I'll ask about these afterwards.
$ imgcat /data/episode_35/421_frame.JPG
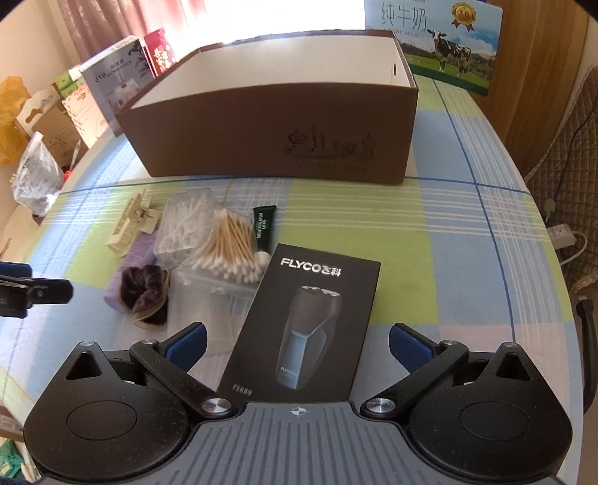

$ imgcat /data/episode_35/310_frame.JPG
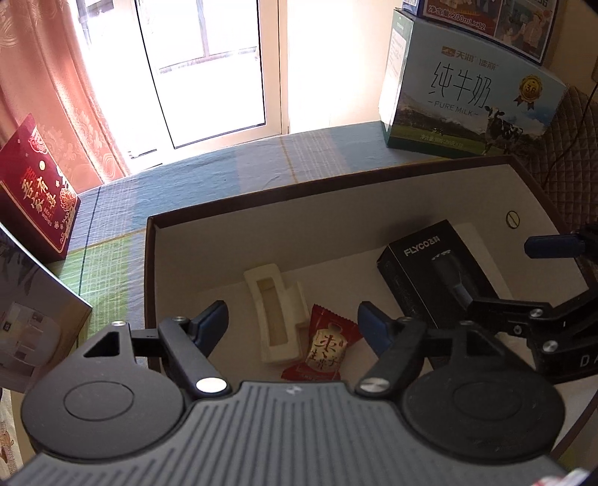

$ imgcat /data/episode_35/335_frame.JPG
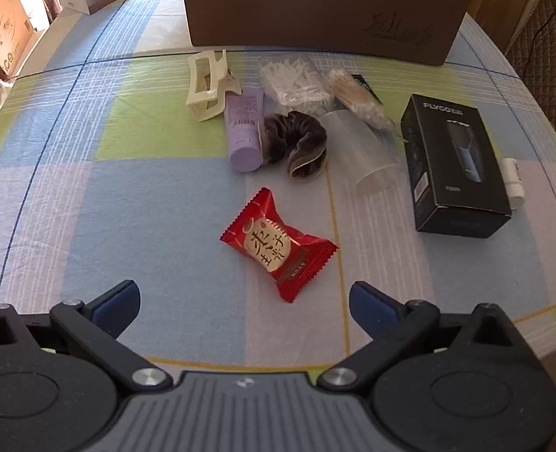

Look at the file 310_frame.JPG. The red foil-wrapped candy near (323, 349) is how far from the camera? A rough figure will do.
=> About 206 millimetres.
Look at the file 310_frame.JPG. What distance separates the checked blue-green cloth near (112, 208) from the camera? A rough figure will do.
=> About 323 millimetres.
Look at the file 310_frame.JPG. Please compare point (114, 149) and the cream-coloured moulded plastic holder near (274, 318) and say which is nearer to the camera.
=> The cream-coloured moulded plastic holder near (274, 318).
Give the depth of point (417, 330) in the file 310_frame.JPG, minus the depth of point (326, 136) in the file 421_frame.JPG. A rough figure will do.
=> -163 millimetres.
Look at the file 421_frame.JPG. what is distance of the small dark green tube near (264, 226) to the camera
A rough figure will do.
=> About 269 millimetres.
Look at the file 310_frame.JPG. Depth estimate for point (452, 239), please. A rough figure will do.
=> About 242 millimetres.
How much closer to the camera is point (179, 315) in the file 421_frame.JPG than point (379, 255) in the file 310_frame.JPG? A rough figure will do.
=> 72 millimetres.
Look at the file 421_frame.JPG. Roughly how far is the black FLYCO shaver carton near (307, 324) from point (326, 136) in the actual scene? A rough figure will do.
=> About 181 millimetres.
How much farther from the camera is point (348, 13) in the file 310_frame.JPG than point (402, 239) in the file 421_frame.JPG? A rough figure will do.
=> 295 millimetres.
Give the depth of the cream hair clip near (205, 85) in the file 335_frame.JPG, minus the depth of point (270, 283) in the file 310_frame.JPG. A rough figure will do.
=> 55 millimetres.
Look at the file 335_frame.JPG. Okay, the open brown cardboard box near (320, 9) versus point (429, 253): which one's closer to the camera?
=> Point (429, 253).
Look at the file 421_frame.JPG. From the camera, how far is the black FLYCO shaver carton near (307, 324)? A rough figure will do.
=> About 172 millimetres.
